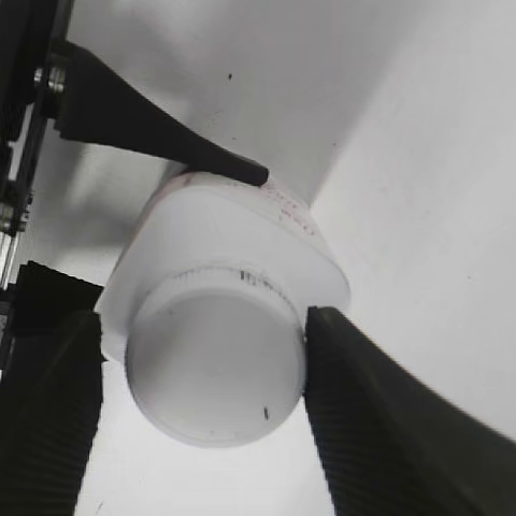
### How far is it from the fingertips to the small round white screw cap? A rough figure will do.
around 1 centimetre

